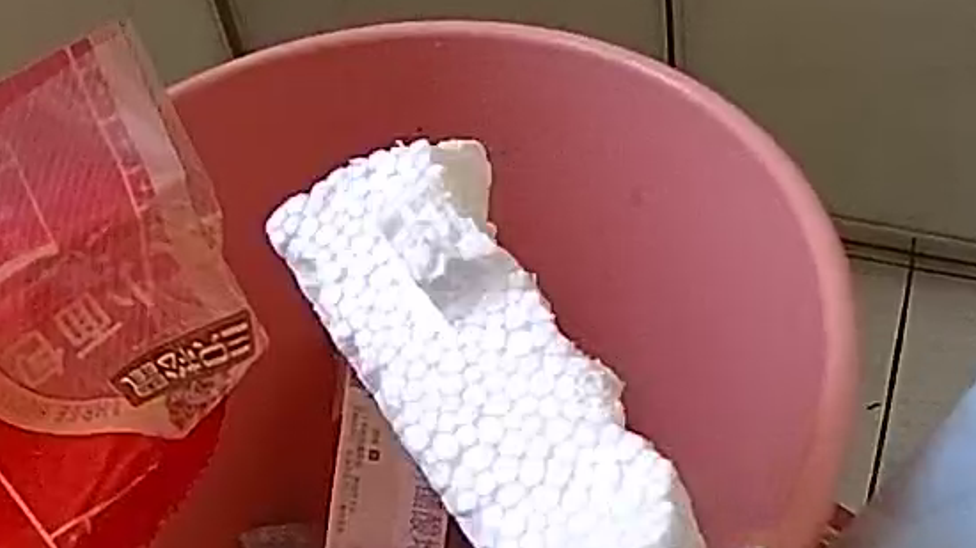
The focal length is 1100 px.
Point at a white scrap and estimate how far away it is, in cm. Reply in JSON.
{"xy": [432, 313], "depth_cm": 15.0}
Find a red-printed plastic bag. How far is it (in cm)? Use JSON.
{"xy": [16, 313], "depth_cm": 15.8}
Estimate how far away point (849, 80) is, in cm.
72.9
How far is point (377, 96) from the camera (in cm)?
31.1
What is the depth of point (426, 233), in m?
0.155
